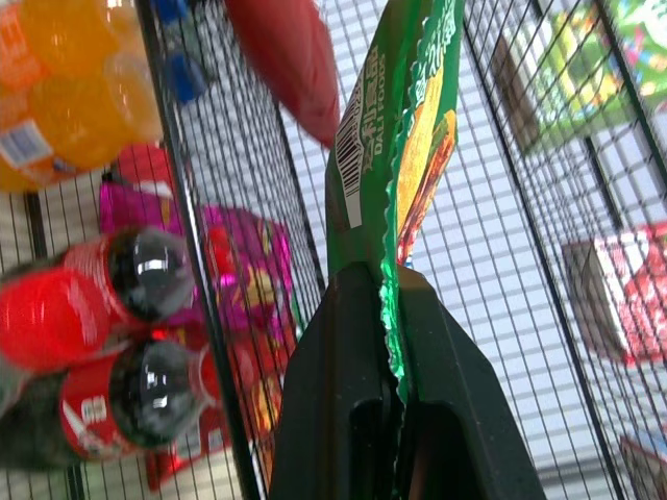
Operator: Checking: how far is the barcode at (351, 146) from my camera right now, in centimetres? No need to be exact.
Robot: 10 centimetres.
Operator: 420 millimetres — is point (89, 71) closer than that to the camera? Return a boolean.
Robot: True
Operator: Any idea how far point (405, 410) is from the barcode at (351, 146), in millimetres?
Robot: 67 millimetres.
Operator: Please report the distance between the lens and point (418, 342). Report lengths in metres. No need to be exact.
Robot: 0.06 metres.
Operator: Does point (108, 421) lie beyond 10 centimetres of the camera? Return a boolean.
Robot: True
